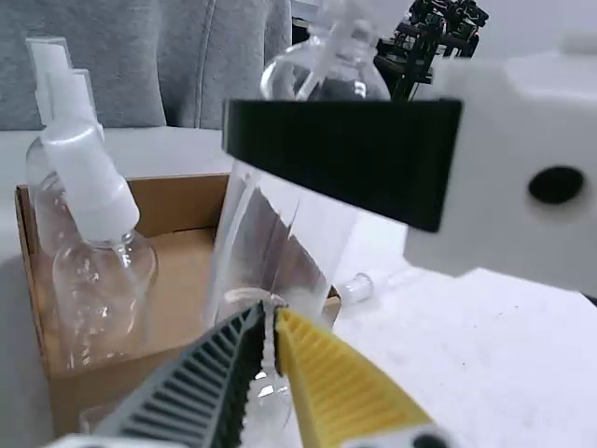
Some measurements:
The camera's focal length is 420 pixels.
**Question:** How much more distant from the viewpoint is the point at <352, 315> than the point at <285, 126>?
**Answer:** 23.2 centimeters

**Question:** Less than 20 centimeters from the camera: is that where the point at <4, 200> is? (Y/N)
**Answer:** N

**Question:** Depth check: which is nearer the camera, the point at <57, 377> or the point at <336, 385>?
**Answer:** the point at <336, 385>

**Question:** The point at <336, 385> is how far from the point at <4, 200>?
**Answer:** 34.4 centimeters

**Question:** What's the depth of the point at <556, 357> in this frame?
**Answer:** 32.5 centimeters

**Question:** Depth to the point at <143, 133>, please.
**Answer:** 47.5 centimeters

